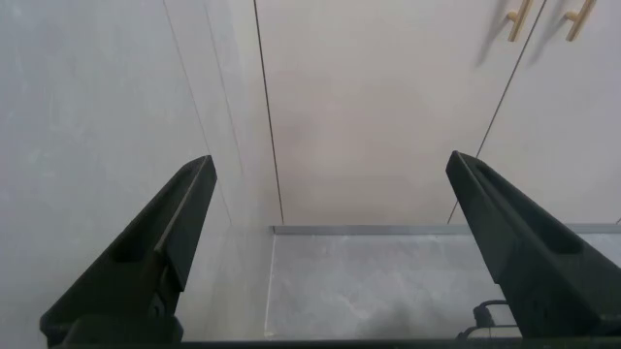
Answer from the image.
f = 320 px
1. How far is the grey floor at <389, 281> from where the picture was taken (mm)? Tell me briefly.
The depth of the grey floor at <389, 281> is 782mm.
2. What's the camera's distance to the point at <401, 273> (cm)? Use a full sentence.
In this image, the depth of the point at <401, 273> is roughly 79.6cm.
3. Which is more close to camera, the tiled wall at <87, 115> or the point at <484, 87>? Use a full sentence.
From the camera's viewpoint, the closer of the tiled wall at <87, 115> and the point at <484, 87> is the tiled wall at <87, 115>.
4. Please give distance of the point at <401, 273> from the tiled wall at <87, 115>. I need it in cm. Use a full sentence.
The segment joining the point at <401, 273> and the tiled wall at <87, 115> has a length of 78.0cm.
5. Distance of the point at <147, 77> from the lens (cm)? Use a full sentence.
In camera coordinates, the point at <147, 77> has a depth of 19.6cm.
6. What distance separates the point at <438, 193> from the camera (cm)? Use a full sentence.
Seen from the camera, the point at <438, 193> lies at a depth of 69.4cm.
